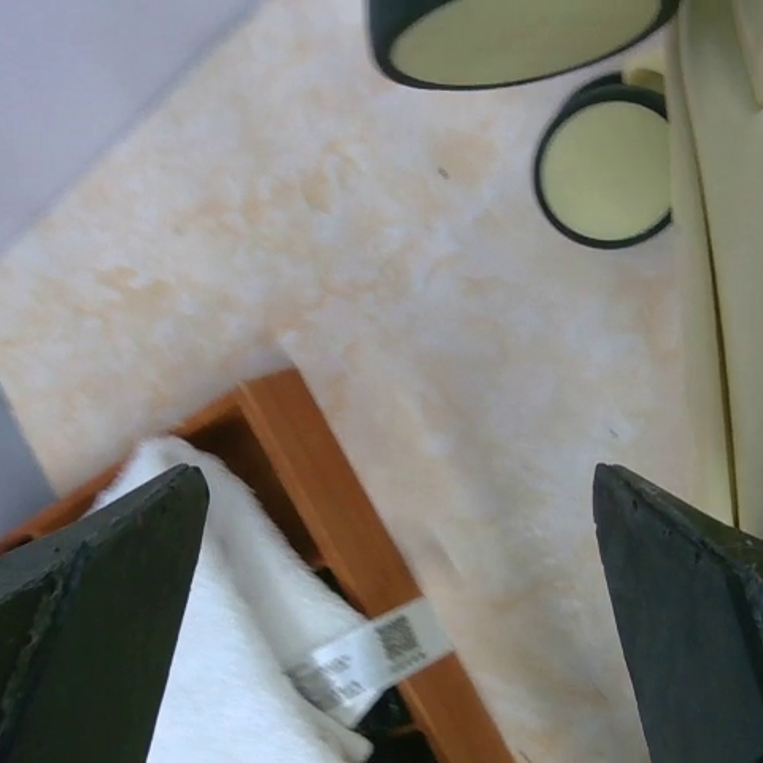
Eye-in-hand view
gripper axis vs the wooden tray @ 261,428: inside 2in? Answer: no
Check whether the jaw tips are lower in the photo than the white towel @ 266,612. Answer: no
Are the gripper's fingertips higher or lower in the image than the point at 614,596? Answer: higher
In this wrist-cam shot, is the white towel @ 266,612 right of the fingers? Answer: no
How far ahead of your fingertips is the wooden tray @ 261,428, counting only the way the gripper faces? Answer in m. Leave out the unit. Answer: 0.094
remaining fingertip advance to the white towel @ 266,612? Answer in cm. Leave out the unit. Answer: 2.5
